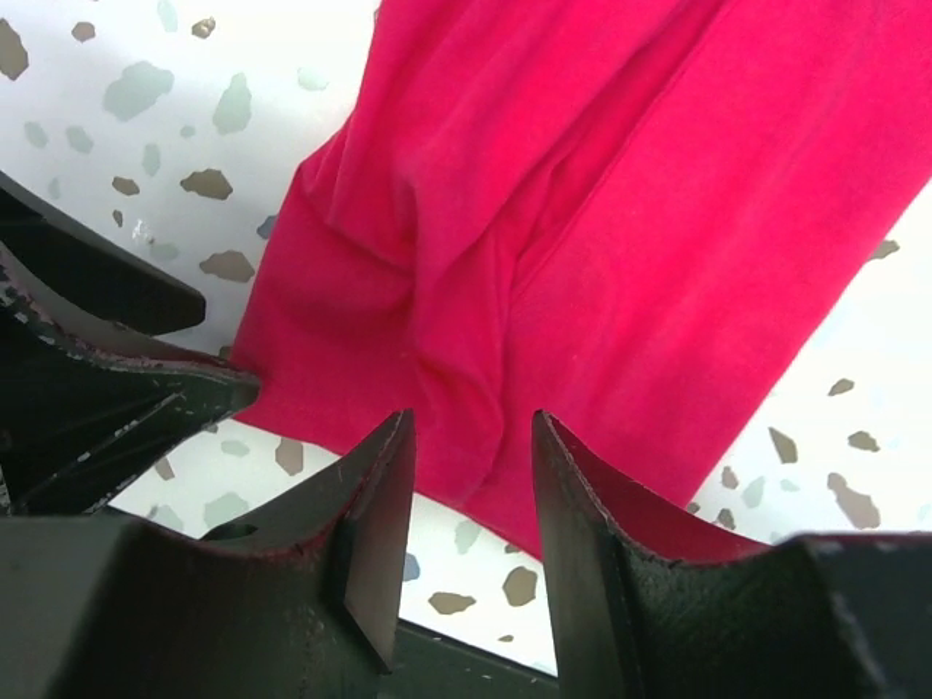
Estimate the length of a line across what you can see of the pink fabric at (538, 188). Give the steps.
Real size ≈ 17.9 cm
Edge pixels: (357, 105), (820, 318)
Size in pixels = √((820 − 357)² + (318 − 105)²) = 510 px
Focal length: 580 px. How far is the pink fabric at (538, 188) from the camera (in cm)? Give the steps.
Distance from the camera = focal length × real size ÷ size in pixels = 580 × 17.9 ÷ 510 = 20.4 cm
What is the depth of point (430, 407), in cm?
21.5
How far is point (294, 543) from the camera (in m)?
0.068
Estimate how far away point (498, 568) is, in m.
0.241
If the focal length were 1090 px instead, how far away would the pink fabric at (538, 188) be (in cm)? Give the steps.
Distance from the camera = focal length × real size ÷ size in pixels = 1090 × 17.9 ÷ 510 = 38.3 cm
